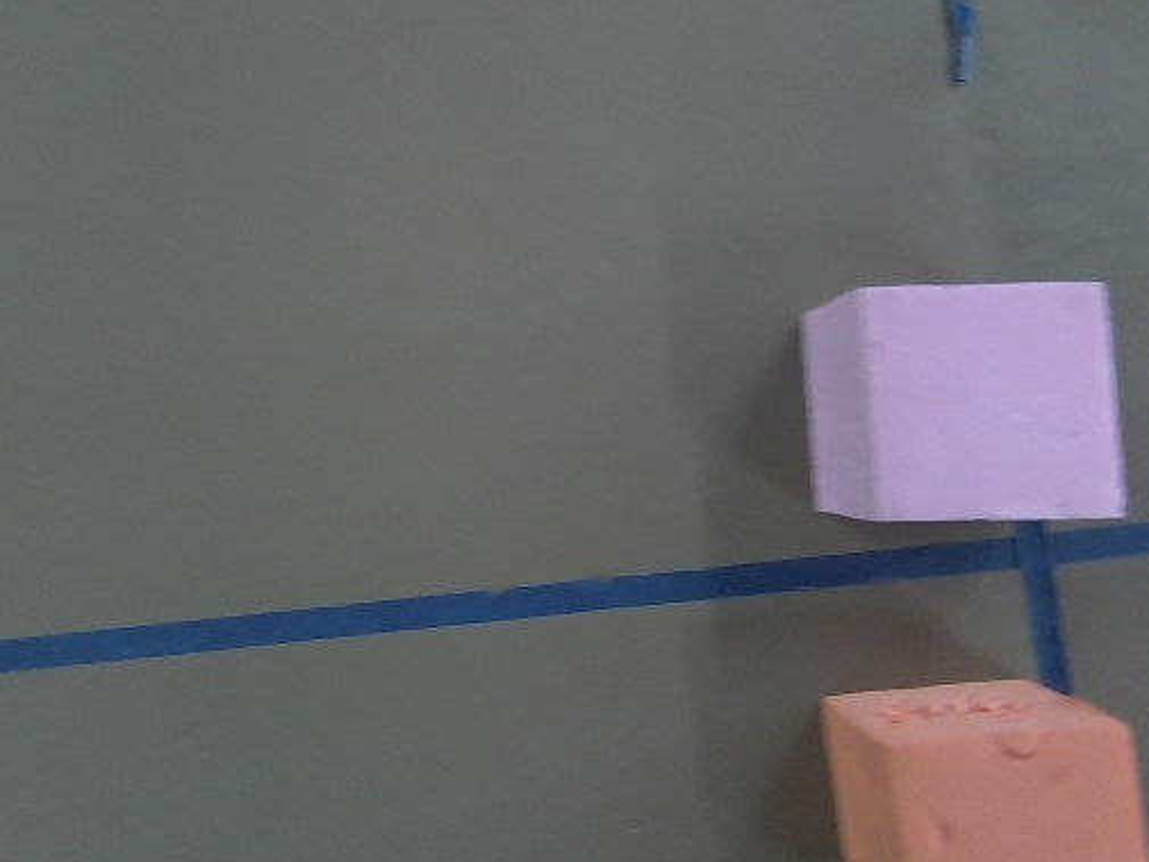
breadth of the pink block @ [965, 399] (inches) = 3
the pink block @ [965, 399] distance to camera (inches) = 10
the orange block @ [990, 808] depth from viewpoint (inches) = 10
